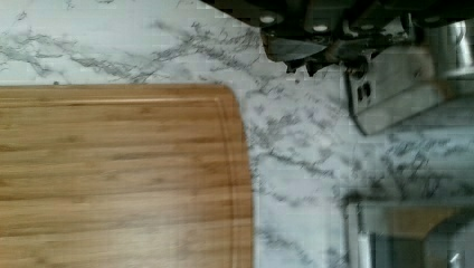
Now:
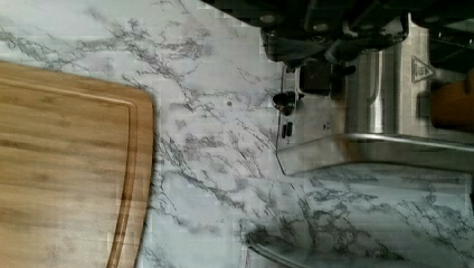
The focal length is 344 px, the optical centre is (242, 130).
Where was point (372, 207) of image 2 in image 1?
[447, 151]
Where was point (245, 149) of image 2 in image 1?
[321, 120]
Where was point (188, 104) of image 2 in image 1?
[261, 90]
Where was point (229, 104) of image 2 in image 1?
[297, 82]
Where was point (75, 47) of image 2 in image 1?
[152, 59]
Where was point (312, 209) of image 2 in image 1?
[395, 164]
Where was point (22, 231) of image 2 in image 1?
[152, 231]
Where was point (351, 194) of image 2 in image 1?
[426, 143]
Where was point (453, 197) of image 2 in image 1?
out of view
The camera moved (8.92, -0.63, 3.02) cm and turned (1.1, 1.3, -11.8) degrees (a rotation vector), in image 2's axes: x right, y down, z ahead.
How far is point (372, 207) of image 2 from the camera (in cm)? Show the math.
Match in image 1: (447, 151)
Lens distortion: small
Without the rotation = (447, 151) rotated by (-1.1, -1.3, 11.8) degrees = (428, 198)
Disparity in x = 428 - 372 = 56 px
Pixels from centre = 428 - 242 = 186 px
Depth = (focal length × move right - pixels from centre × move ahead) / disparity = (344 × 8.92 - 186 × 3.02) / 56 = (3068.48 - 561.72) / 56 = 2506.76 / 56 = 44.8 cm
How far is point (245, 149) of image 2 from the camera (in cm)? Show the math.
Match in image 1: (321, 120)
Lens distortion: small
Without the rotation = (321, 120) rotated by (-1.1, -1.3, 11.8) degrees = (313, 142)
Disparity in x = 313 - 245 = 68 px
Pixels from centre = 313 - 242 = 71 px
Depth = (focal length × move right - pixels from centre × move ahead) / disparity = (344 × 8.92 - 71 × 3.02) / 68 = (3068.48 - 214.42) / 68 = 2854.06 / 68 = 42.0 cm
